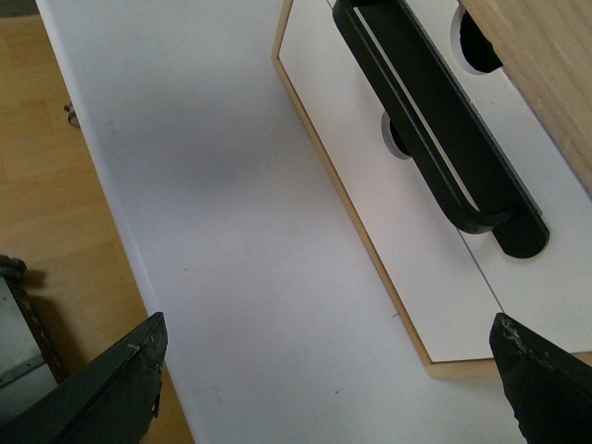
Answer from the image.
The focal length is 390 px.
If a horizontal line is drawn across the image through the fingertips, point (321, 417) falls below it.
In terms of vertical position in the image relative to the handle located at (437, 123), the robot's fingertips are further down.
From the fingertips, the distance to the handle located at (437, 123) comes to 164 millimetres.
